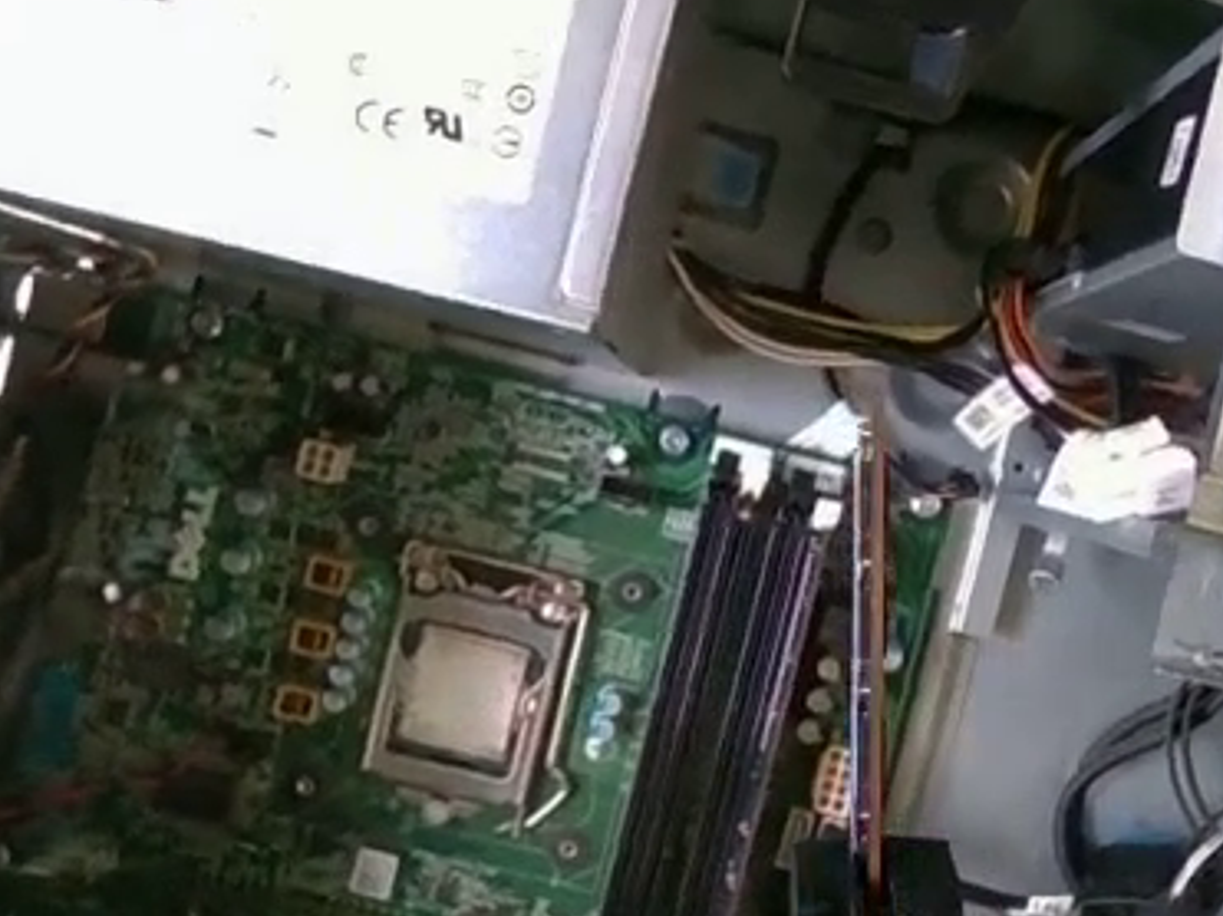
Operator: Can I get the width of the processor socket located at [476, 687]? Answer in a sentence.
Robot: My estimate is 5.0 cm.
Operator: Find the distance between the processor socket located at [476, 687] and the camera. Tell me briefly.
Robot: About 35.7 cm from the camera.
